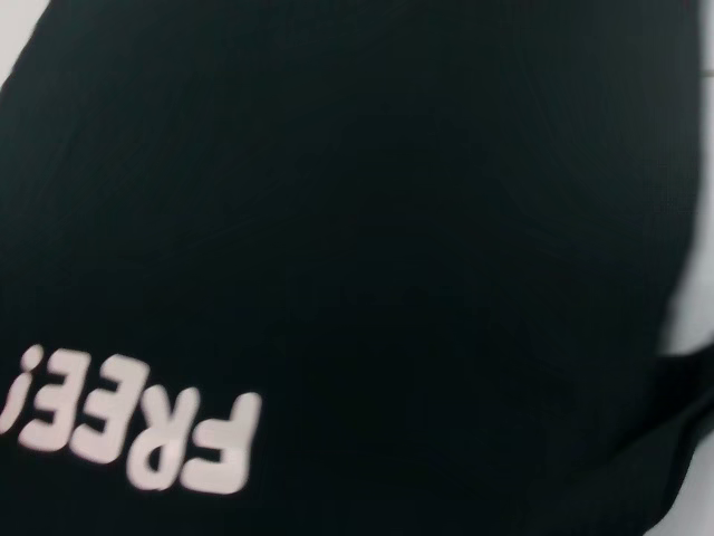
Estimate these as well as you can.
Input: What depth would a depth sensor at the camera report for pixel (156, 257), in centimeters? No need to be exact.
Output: 40
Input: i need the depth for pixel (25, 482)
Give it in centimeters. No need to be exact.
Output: 35
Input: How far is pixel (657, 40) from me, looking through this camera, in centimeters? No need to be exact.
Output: 33
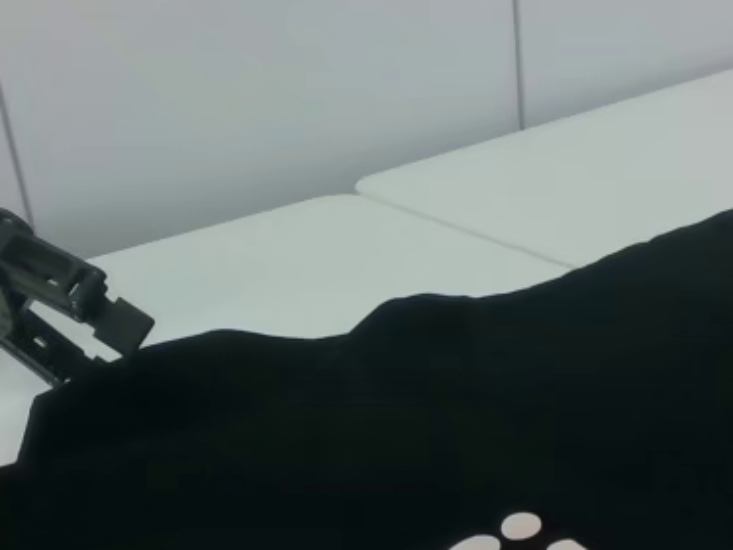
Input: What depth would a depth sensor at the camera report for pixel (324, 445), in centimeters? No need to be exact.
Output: 47
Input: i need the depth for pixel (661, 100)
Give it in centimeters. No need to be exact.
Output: 98
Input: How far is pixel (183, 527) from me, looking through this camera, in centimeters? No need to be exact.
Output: 42
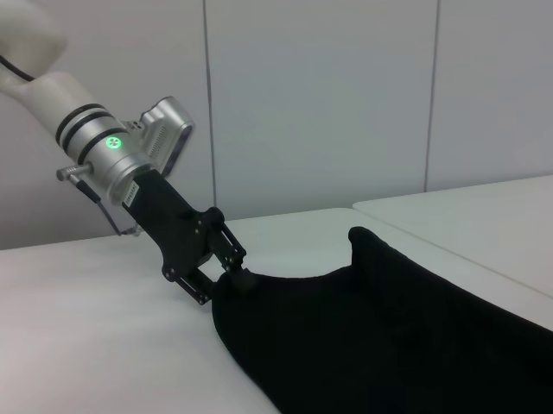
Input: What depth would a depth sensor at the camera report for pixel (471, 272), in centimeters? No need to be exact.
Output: 58
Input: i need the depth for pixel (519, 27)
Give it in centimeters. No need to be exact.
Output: 94
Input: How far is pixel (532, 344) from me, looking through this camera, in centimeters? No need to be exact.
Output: 40
